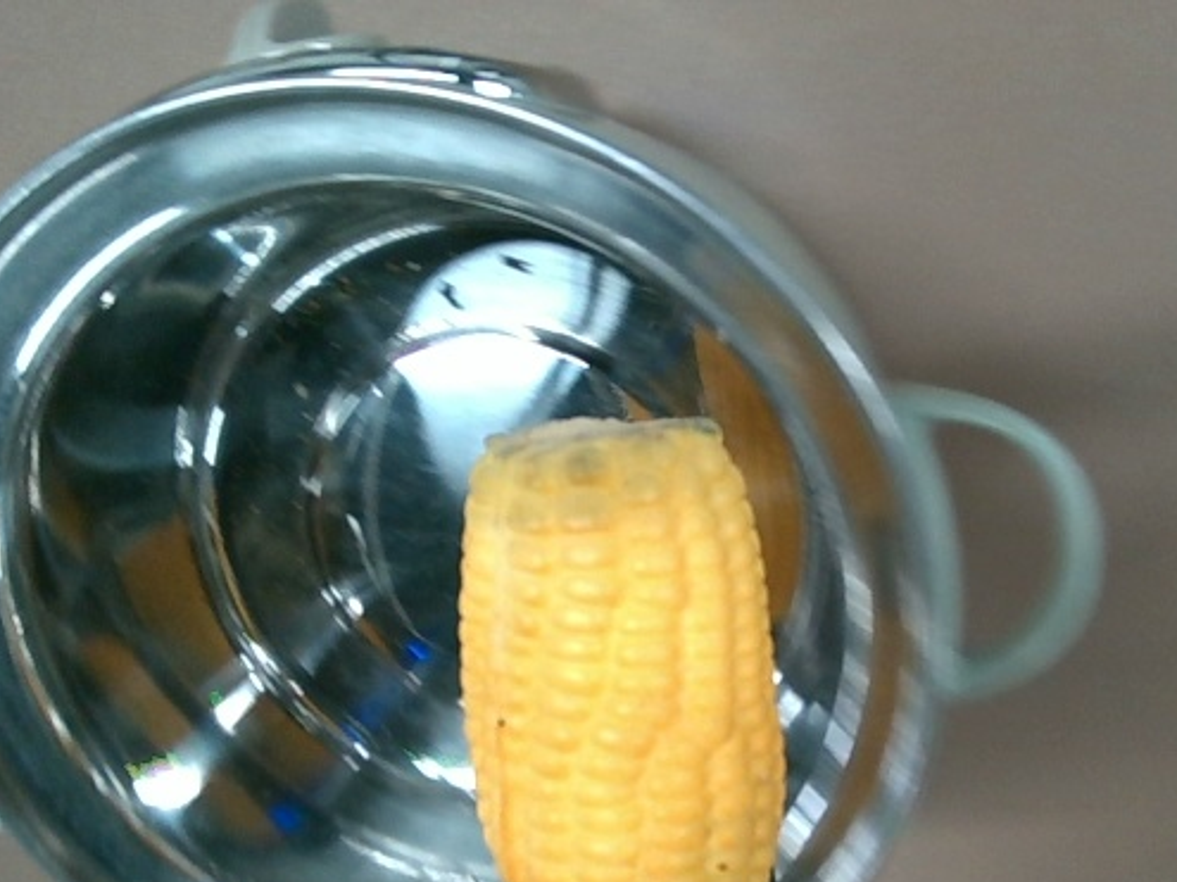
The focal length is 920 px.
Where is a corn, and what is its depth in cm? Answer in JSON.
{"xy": [617, 643], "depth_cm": 11.9}
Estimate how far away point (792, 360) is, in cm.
18.0
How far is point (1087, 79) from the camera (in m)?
0.277
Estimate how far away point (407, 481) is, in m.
0.304
